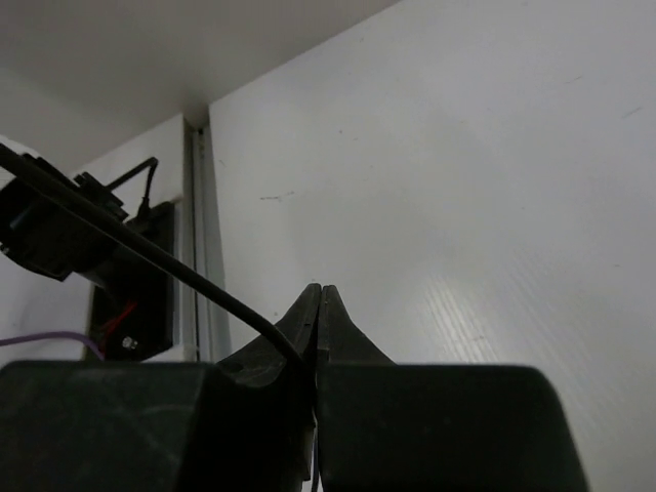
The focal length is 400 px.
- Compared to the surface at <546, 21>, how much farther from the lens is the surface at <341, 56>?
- 0.115 metres
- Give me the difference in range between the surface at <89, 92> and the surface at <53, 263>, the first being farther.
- 0.220 metres
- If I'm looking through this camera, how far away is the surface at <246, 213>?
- 0.431 metres
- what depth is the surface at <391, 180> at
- 0.379 metres
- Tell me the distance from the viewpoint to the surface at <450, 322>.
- 0.280 metres
